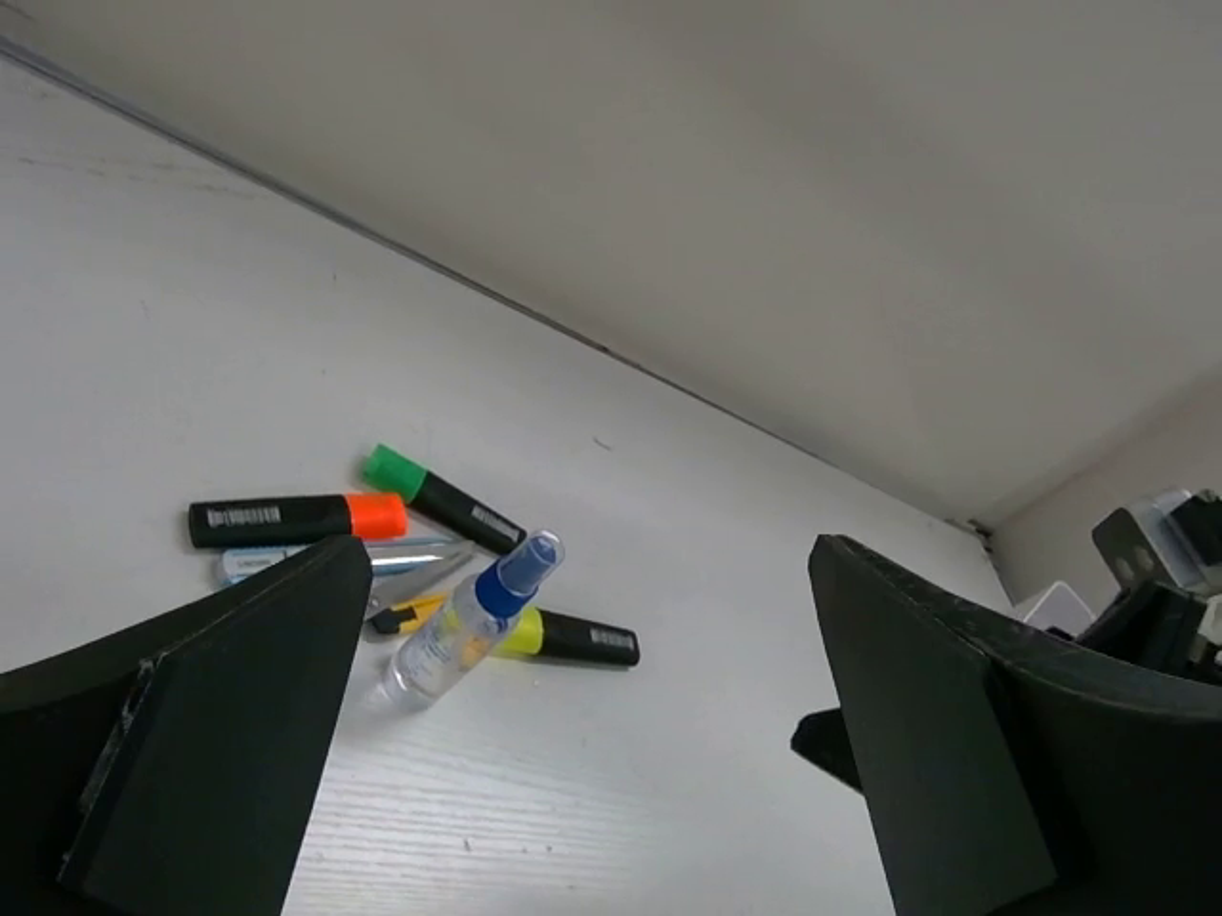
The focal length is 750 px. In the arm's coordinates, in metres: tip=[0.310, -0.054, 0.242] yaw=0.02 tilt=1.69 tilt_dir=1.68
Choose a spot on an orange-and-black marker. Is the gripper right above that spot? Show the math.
Orange-and-black marker: pixel (375, 516)
Where the gripper would land: (251, 890)
Gap right in the picture ≈ -0.002 m
Gap up in the picture ≈ 0.177 m
Picture right, in the arm's axes = (cos(yaw), sin(yaw)) = (cos(0.02), sin(0.02)) = (1.000, 0.020)
Picture up, in the arm's axes = (-sin(yaw), cos(yaw)) = (-0.020, 1.000)
Move = gap right × picture right + gap up × picture up = -0.002 × (1.000, 0.020) + 0.177 × (-0.020, 1.000) = (-0.006, 0.177) m
New position = tip + move = (0.310, -0.054) + (-0.006, 0.177) = (0.304, 0.123) m
Distance to move = √((-0.006)² + 0.177²) = 0.177 m
Lined up (within 0.02 m)? 0.177 ≥ 0.02, so no
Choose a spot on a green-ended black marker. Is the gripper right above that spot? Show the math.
Green-ended black marker: pixel (440, 500)
Where the gripper would land: (251, 890)
Gap right in the picture ≈ 0.030 m
Gap up in the picture ≈ 0.208 m
Picture right, in the arm's axes = (cos(yaw), sin(yaw)) = (cos(0.02), sin(0.02)) = (1.000, 0.020)
Picture up, in the arm's axes = (-sin(yaw), cos(yaw)) = (-0.020, 1.000)
Move = gap right × picture right + gap up × picture up = 0.030 × (1.000, 0.020) + 0.208 × (-0.020, 1.000) = (0.026, 0.209) m
New position = tip + move = (0.310, -0.054) + (0.026, 0.209) = (0.336, 0.155) m
Distance to move = √(0.026² + 0.209²) = 0.211 m
Lined up (within 0.02 m)? 0.211 ≥ 0.02, so no
